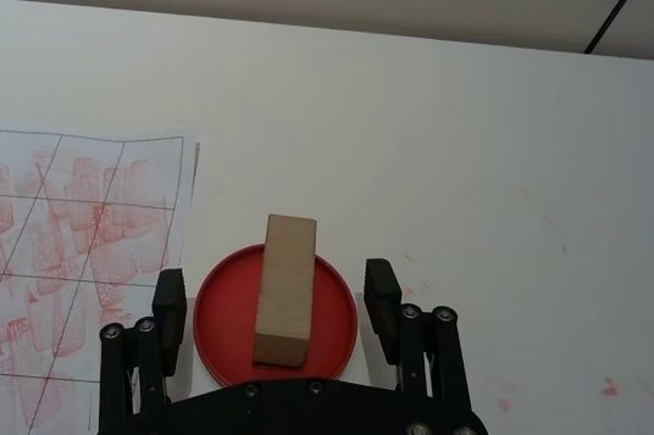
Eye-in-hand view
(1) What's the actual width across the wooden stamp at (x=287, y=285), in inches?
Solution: Approx. 0.7 in
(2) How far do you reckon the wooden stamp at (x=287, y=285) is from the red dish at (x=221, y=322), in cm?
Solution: Approx. 3.9 cm
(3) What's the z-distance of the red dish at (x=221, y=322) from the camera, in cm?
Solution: Approx. 19.1 cm
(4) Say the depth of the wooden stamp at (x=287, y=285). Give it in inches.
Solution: Approx. 6.7 in
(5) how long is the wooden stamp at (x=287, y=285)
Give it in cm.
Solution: Approx. 5.4 cm
